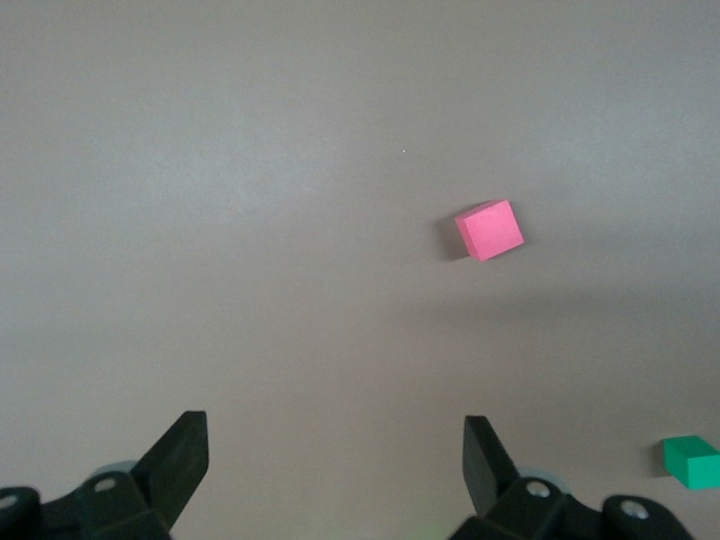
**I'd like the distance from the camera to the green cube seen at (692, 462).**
About 60.1 cm.

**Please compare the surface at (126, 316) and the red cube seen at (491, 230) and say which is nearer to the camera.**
Closer: the red cube seen at (491, 230)

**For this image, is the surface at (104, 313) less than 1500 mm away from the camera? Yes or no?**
yes

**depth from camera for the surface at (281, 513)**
I'd say 68.1 cm.

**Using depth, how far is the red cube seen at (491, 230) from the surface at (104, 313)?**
Straight line: 55.8 cm.

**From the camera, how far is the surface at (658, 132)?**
Approximately 57.7 cm.

